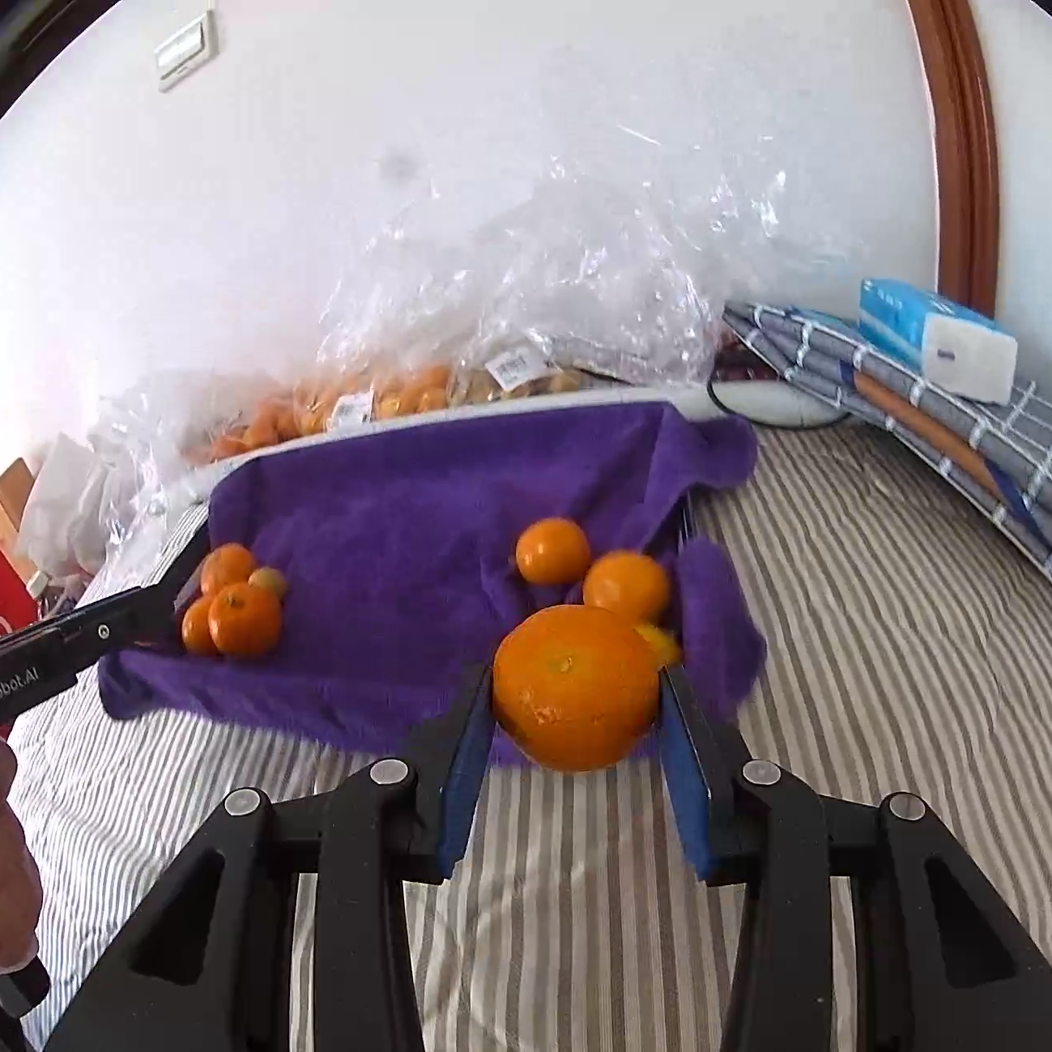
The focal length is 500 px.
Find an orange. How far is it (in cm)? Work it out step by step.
Location: (576, 680)
Endpoints: (492, 688), (658, 688)
Size in the image = 658 − 492 = 166 px
True size ≈ 3.7 cm
Depth = focal length × true size / size in the image = 500 × 3.7 / 166 = 11.1 cm
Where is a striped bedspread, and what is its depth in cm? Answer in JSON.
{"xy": [927, 666], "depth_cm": 17.1}
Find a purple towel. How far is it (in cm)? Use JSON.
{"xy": [392, 534], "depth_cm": 28.2}
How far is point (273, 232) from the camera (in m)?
0.368
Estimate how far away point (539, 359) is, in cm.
37.9
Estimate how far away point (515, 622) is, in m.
0.216
